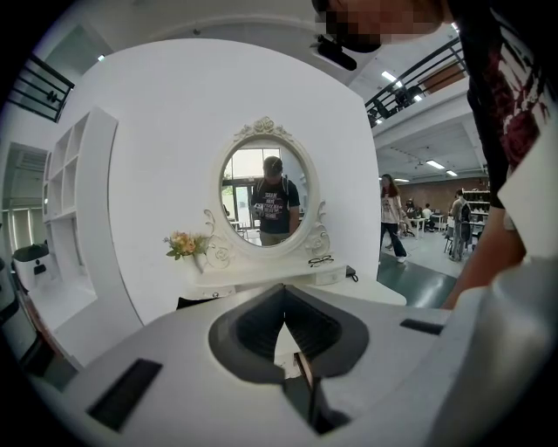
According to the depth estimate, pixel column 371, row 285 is 0.54 m from the camera.
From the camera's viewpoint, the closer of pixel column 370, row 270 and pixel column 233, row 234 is pixel column 233, row 234.
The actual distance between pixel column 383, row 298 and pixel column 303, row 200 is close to 0.61 m.
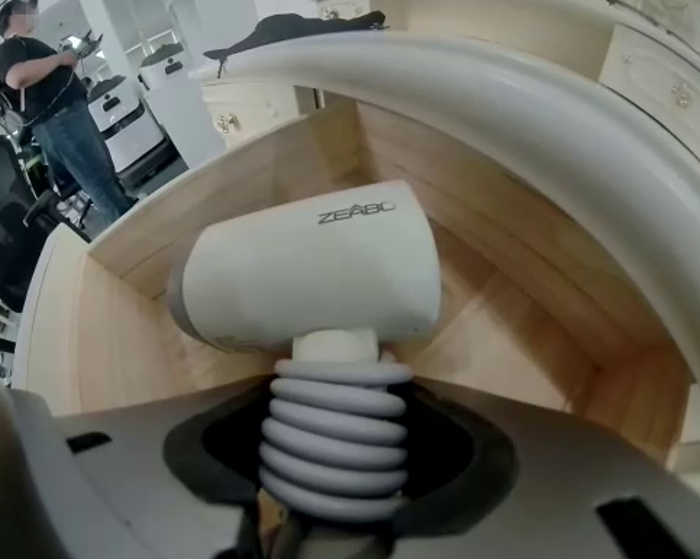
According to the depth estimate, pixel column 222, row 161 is 0.13 m from the camera.
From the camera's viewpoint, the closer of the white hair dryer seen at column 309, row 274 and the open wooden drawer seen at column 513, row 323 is the white hair dryer.
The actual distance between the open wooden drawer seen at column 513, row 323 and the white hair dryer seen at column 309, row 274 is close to 0.15 m.
